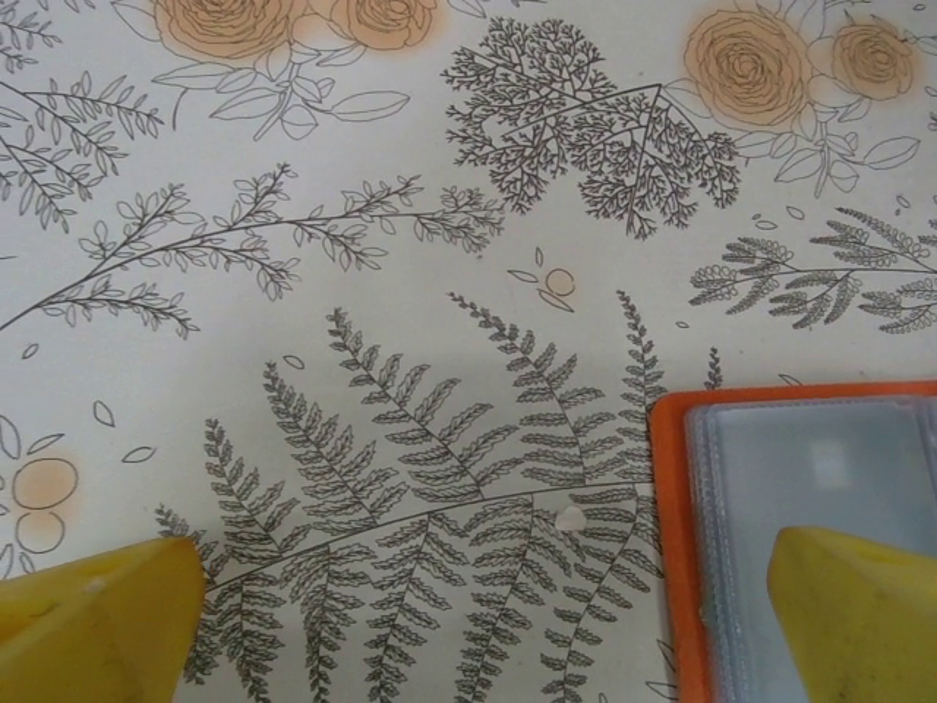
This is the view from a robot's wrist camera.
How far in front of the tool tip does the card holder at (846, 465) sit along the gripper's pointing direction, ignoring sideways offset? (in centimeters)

4.1 centimeters

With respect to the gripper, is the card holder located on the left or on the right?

Right

